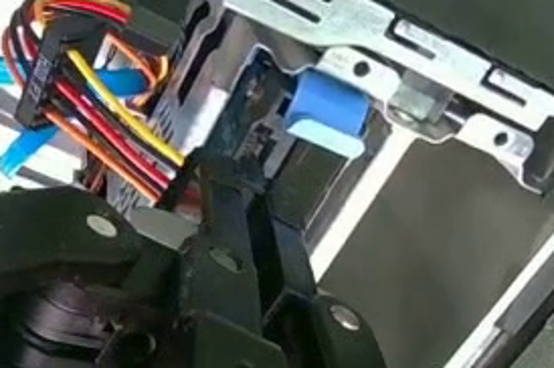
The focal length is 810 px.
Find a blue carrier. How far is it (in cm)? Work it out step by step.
Pixel: (318, 110)
Edges: (292, 97), (365, 127)
Size in the image = sqrt((365 - 292)^2 + (127 - 97)^2) = 79 px
Physical size ≈ 1.7 cm
Depth = focal length * physical size / size in the image = 810 * 1.7 / 79 = 17.4 cm
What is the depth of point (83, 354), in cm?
11.3
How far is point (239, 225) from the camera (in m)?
0.136
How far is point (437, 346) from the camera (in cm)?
20.7
